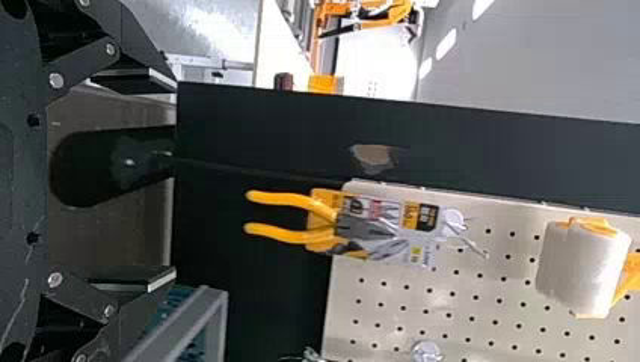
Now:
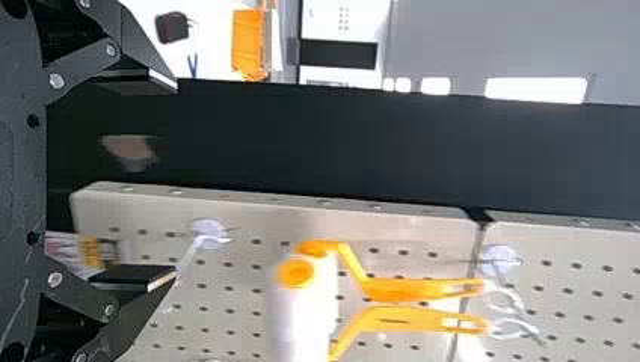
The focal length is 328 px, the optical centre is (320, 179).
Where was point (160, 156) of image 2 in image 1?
[395, 163]
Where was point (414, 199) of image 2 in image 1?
[608, 207]
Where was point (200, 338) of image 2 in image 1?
[419, 319]
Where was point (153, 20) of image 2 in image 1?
[273, 77]
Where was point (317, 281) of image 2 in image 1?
[619, 233]
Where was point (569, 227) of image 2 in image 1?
out of view
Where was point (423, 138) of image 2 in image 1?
[619, 157]
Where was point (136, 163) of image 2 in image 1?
[374, 168]
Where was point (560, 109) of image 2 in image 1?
out of view
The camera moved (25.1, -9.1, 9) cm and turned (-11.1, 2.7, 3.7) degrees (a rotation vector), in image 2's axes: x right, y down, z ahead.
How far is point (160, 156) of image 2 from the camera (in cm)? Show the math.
In image 1: (395, 163)
Lens distortion: small
Corrected for the turn = (395, 163) rotated by (11.1, -2.7, -3.7) degrees = (378, 94)
Shift in x = 378 - 160 = 218 px
Pixels from centre = 378 - 320 = 58 px
Depth = (focal length * move right - pixels from centre * move ahead) / shift = (328 * 25.1 - 58 * 9) / 218 = (8232.8 - 522) / 218 = 7710.8 / 218 = 35.4 cm
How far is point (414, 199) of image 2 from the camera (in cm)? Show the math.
In image 1: (608, 207)
Lens distortion: small
Corrected for the turn = (608, 207) rotated by (11.1, -2.7, -3.7) degrees = (583, 126)
Shift in x = 583 - 414 = 169 px
Pixels from centre = 583 - 320 = 263 px
Depth = (focal length * move right - pixels from centre * move ahead) / shift = (328 * 25.1 - 263 * 9) / 169 = (8232.8 - 2367) / 169 = 5865.8 / 169 = 34.7 cm
